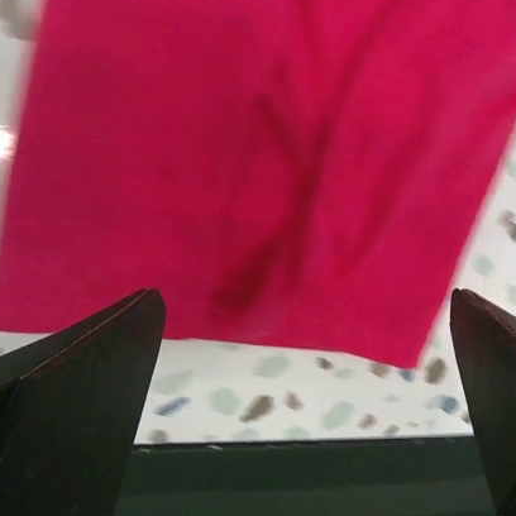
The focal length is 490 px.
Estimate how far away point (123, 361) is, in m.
0.119
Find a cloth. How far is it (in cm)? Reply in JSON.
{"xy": [275, 100], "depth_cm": 21.5}
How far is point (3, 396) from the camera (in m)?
0.076
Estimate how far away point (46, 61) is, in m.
0.183
